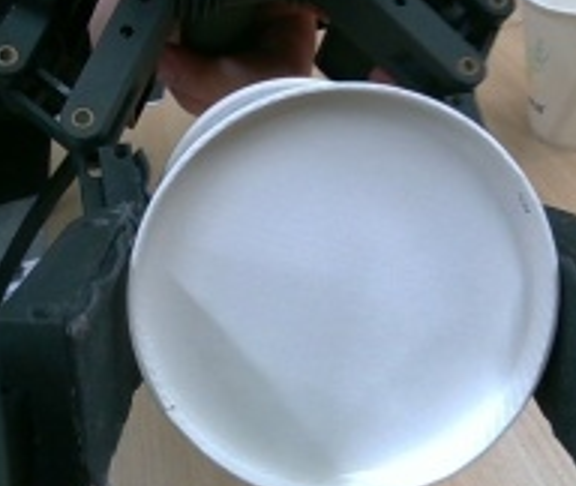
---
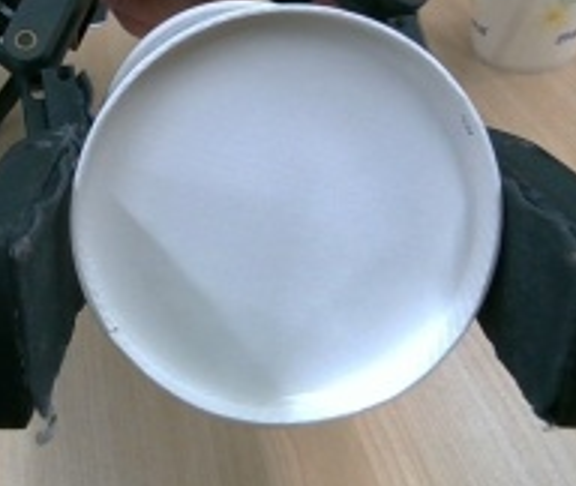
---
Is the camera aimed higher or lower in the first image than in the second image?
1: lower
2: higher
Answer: 2: higher
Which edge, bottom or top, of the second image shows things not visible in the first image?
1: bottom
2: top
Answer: 1: bottom
